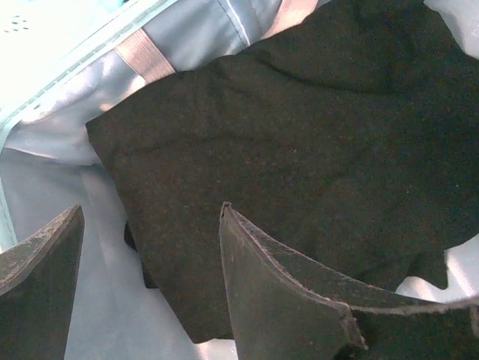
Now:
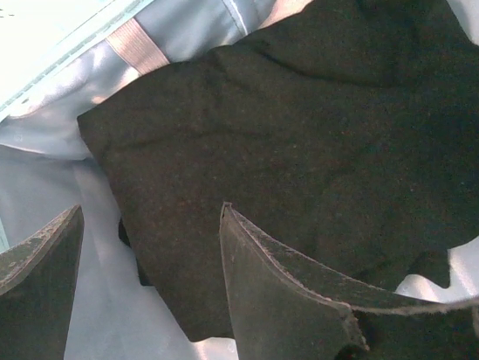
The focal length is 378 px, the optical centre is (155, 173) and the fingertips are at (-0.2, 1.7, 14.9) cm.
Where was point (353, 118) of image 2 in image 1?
[351, 123]
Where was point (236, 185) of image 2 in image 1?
[238, 188]
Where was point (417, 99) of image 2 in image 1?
[412, 105]
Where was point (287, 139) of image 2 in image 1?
[288, 144]
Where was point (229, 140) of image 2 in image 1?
[232, 145]
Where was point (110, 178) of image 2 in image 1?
[117, 182]
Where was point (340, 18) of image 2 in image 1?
[339, 30]
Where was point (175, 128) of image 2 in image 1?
[180, 134]
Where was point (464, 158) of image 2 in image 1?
[459, 161]
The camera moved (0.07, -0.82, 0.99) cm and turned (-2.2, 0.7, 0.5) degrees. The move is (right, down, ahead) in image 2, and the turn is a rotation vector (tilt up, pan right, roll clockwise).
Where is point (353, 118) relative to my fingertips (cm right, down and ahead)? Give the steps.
Match in image 1: (351, 123)
Lens distortion: small
With the camera's turn undone = (351, 123) rotated by (2.2, -0.7, -0.5) degrees = (346, 107)
Parallax in y = 107 - 118 = -11 px
Pixels from centre = 107 - 173 = -66 px
Depth = (focal length * move down - pixels from centre * move ahead) / parallax = (378 * (-0.82) - (-66) * 0.99) / (-11) = (-309.96 - (-65.34)) / (-11) = -244.62 / (-11) = 22.2 cm
Right of the camera = (x - centre x) * depth / focal length = (353 - 155) * 22.2 / 378 = 11.6 cm
Down from the camera = (y - centre y) * depth / focal length = (118 - 173) * 22.2 / 378 = -3.2 cm
Offset = (right, down, depth) - fingertips = (11.6, -3.2, 22.2) - (-0.2, 1.7, 14.9) = (11.8, -4.9, 7.3) cm
Between the fingers? no
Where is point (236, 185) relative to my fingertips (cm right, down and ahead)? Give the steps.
Match in image 1: (238, 188)
Lens distortion: small
With the camera's turn undone = (238, 188) rotated by (2.2, -0.7, -0.5) degrees = (233, 173)
Parallax in y = 173 - 185 = -12 px
Pixels from centre = 173 - 173 = 0 px
Depth = (focal length * move down - pixels from centre * move ahead) / parallax = (378 * (-0.82) - 0 * 0.99) / (-12) = (-309.96 - 0) / (-12) = -309.96 / (-12) = 25.8 cm
Right of the camera = (x - centre x) * depth / focal length = (236 - 155) * 25.8 / 378 = 5.5 cm
Down from the camera = (y - centre y) * depth / focal length = (185 - 173) * 25.8 / 378 = 0.8 cm
Offset = (right, down, depth) - fingertips = (5.5, 0.8, 25.8) - (-0.2, 1.7, 14.9) = (5.7, -0.9, 10.9) cm
Between the fingers? no
